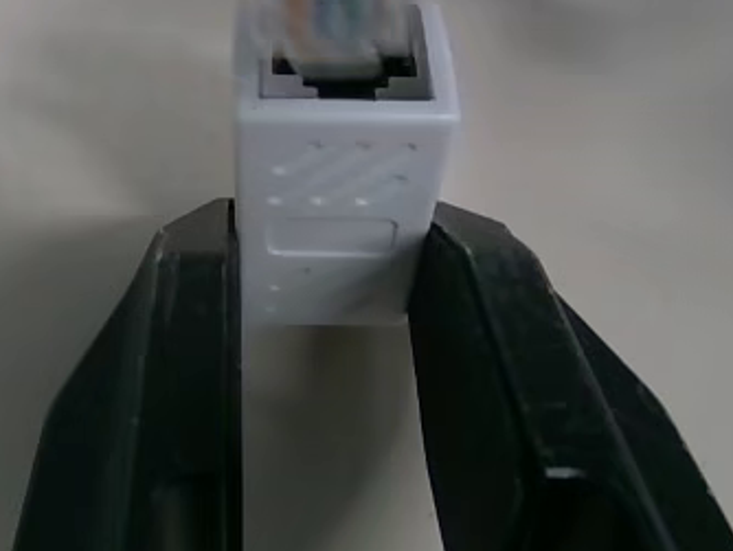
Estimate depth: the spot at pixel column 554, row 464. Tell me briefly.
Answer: Around 6.4 centimetres.
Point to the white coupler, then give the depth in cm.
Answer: column 339, row 203, 8.1 centimetres
